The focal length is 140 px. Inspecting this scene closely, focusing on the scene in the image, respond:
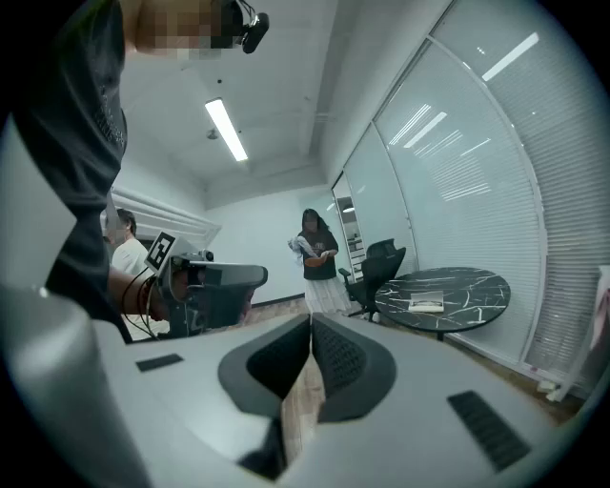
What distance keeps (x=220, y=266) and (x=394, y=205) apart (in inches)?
68.05

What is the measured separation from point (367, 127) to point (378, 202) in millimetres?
985

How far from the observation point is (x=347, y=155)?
2.133 metres

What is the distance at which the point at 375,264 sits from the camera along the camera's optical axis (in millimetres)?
1231

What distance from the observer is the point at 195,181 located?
9.348ft

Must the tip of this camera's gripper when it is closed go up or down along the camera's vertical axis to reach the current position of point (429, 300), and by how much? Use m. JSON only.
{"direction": "down", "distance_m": 0.227}

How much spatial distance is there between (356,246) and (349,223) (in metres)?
0.582

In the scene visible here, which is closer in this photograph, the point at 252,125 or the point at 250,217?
the point at 252,125

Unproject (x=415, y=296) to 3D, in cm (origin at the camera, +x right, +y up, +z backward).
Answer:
(54.5, -27.9, -60.5)

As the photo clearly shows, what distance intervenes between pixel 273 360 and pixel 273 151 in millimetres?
3875

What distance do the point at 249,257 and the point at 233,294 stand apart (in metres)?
3.129

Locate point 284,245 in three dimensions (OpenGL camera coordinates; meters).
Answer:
(-0.525, -0.073, -3.171)

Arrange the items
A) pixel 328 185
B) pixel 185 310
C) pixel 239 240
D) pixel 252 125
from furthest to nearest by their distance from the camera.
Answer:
pixel 328 185
pixel 239 240
pixel 252 125
pixel 185 310

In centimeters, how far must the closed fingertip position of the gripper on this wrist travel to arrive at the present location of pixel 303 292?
314.0

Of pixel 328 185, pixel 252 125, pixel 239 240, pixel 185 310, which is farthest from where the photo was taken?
pixel 328 185

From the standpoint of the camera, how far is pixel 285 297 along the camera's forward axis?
3007 millimetres

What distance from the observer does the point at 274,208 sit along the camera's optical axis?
3.276 metres

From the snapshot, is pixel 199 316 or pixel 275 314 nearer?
pixel 199 316

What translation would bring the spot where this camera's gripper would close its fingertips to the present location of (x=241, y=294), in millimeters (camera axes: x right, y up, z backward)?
(-89, -22, -84)

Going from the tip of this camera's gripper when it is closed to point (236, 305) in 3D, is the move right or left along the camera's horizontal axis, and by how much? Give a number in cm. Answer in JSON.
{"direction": "left", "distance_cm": 9.9}

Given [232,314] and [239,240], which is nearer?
[232,314]

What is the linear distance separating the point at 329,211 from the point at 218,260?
2852 mm

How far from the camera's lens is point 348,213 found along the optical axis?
11.170 feet

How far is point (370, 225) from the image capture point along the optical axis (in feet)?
6.656

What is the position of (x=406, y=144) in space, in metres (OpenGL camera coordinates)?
(0.920, 0.915, -1.030)

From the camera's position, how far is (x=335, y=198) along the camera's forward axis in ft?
11.166

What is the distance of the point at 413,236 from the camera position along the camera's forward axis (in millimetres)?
1258
